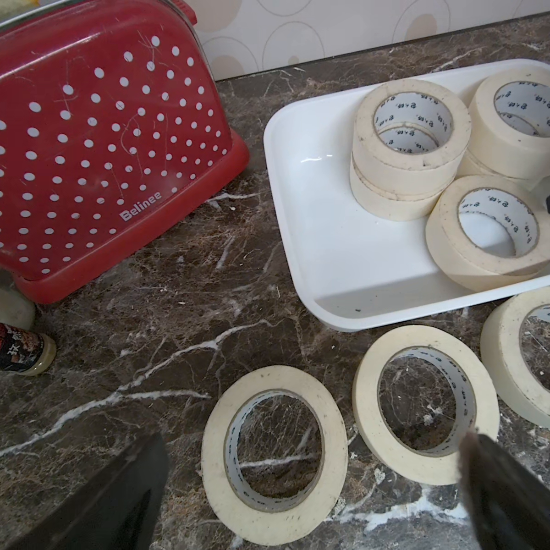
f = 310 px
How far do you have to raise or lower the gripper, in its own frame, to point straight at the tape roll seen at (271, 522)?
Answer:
down: 163 mm
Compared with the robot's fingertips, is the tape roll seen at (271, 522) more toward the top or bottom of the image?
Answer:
bottom
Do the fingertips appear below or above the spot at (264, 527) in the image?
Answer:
above
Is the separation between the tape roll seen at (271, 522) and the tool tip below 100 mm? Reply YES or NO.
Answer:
NO
